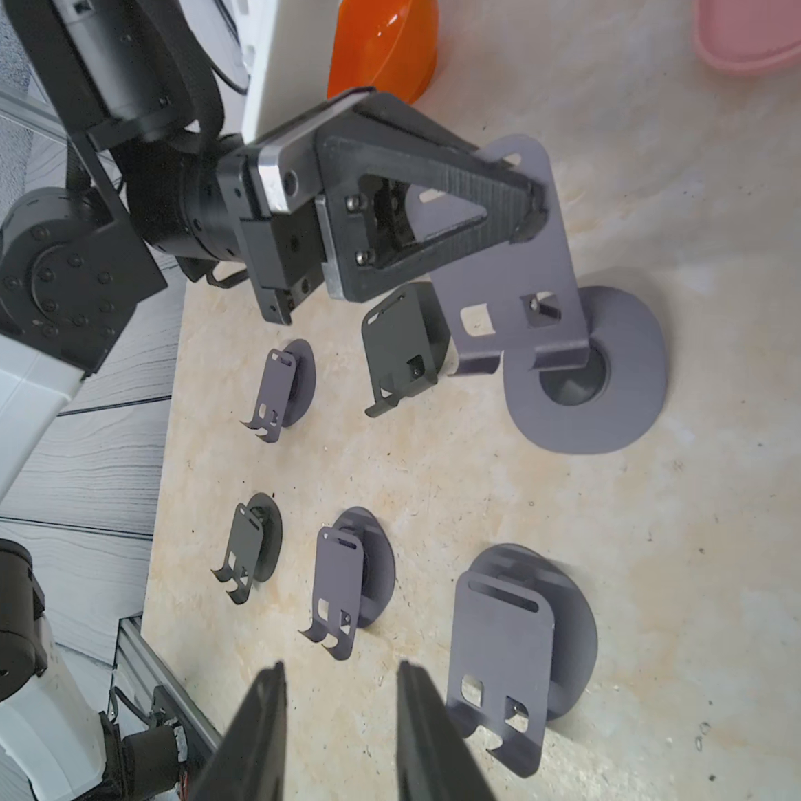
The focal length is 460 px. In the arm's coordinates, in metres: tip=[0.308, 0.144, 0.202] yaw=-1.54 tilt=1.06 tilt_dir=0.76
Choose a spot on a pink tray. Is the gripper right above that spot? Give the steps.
Pink tray: pixel (767, 20)
Where the gripper would land: (661, 602)
Offset right in the picture ≈ 0.076 m
Offset up in the picture ≈ 0.241 m
Picture right, in the arm's axes = (cos(yaw), sin(yaw)) = (cos(-1.54), sin(-1.54)) = (0.031, -1.000)
Picture up, in the arm's axes = (-sin(yaw), cos(yaw)) = (1.000, 0.031)
Move = offset right × picture right + offset up × picture up = 0.076 × (0.031, -1.000) + 0.241 × (1.000, 0.031) = (0.243, -0.069) m
Target = tip + move = (0.308, 0.144) + (0.243, -0.069) = (0.551, 0.075) m
Distance to move = √(0.243² + (-0.069)²) = 0.253 m
Lined up (within 0.02 m)? 0.253 ≥ 0.02, so no
